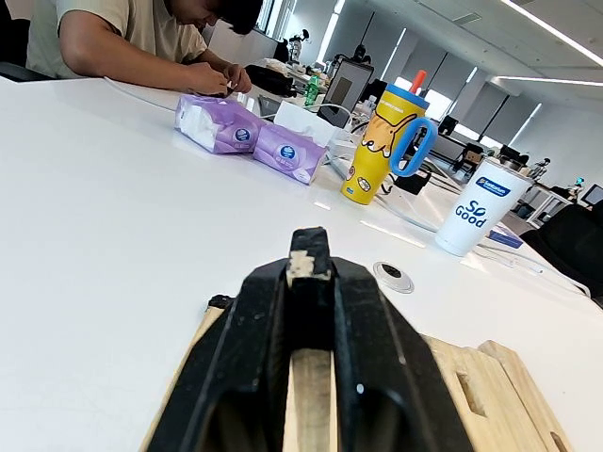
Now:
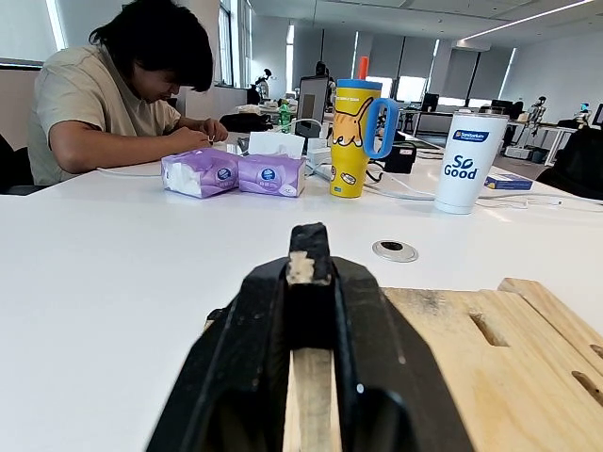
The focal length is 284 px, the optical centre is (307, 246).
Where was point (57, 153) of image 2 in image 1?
[65, 44]
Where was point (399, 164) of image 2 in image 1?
[411, 183]
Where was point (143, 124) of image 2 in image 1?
[165, 44]
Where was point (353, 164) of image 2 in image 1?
[374, 172]
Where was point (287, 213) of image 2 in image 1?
[297, 200]
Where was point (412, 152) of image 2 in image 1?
[426, 175]
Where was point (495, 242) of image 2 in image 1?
[481, 295]
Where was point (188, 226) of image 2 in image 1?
[194, 182]
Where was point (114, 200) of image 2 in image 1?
[117, 122]
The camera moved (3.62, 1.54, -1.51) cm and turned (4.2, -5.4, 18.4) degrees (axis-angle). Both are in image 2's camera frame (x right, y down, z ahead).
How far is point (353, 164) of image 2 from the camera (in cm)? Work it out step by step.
In image 1: (374, 172)
Lens distortion: small
Without the rotation = (374, 172) rotated by (-4.2, 5.4, -18.4) degrees = (377, 171)
Shift in x = 377 - 353 = 24 px
Pixels from centre = 377 - 307 = 70 px
Depth = (focal length * move right - pixels from centre * move ahead) / shift = (284 * 3.62 - 70 * (-1.51)) / 24 = (1028.08 - (-105.7)) / 24 = 1133.78 / 24 = 47.2 cm
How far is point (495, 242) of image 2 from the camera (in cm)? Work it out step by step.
In image 1: (481, 295)
Lens distortion: small
Without the rotation = (481, 295) rotated by (-4.2, 5.4, -18.4) degrees = (532, 254)
Shift in x = 532 - 495 = 37 px
Pixels from centre = 532 - 307 = 225 px
Depth = (focal length * move right - pixels from centre * move ahead) / shift = (284 * 3.62 - 225 * (-1.51)) / 37 = (1028.08 - (-339.75)) / 37 = 1367.83 / 37 = 37.0 cm
